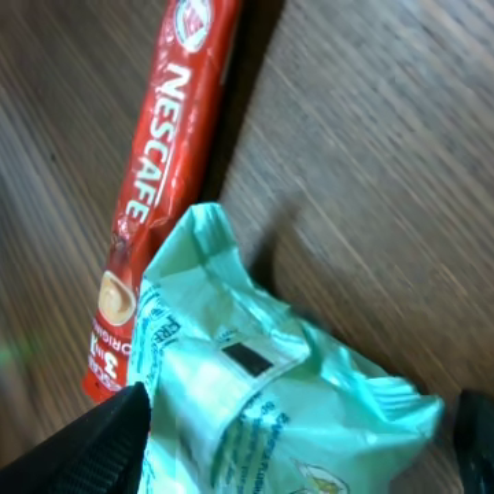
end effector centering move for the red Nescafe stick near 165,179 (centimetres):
4 to the left and 4 up
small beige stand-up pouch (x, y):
Can't see any small beige stand-up pouch
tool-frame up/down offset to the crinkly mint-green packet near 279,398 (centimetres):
1 up
